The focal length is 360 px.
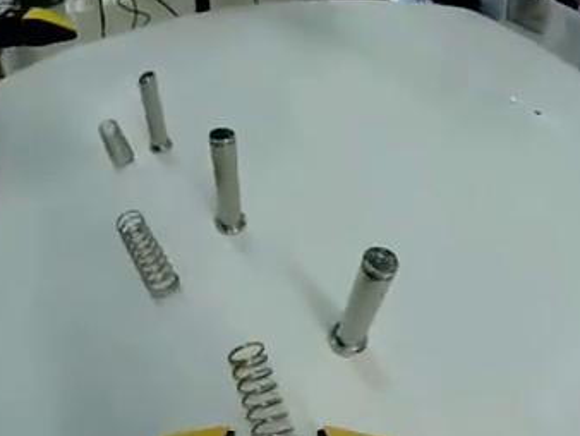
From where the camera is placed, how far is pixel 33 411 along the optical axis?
0.111 metres

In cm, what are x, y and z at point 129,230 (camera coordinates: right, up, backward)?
(-8.8, -0.5, -18.8)

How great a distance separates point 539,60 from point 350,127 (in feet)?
2.266

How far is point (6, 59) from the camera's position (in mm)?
1522

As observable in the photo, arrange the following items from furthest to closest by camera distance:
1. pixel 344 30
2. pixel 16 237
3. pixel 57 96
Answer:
pixel 344 30 > pixel 57 96 > pixel 16 237

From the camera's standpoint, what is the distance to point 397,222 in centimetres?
20.3

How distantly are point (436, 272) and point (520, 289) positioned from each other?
56 millimetres

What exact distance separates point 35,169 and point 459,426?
31.8 centimetres

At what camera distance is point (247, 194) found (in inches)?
8.34

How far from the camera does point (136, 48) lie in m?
0.421

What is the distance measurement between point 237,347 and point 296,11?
0.600 m

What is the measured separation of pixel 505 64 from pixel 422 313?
56.3 cm

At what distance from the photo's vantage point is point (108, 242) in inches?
7.14

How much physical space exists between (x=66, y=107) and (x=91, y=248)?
0.711ft

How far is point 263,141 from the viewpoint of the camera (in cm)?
25.3

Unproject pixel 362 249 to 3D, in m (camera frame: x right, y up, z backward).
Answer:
(0.038, -0.016, -0.186)

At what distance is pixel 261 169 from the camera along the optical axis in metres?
0.231

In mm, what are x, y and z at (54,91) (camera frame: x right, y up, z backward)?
(-266, 159, -341)

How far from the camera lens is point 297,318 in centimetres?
15.5

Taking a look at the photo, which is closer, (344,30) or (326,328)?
(326,328)

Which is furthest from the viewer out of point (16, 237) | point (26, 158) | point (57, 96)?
point (57, 96)

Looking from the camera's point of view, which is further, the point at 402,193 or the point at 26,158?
the point at 26,158

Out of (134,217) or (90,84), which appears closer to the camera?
(134,217)
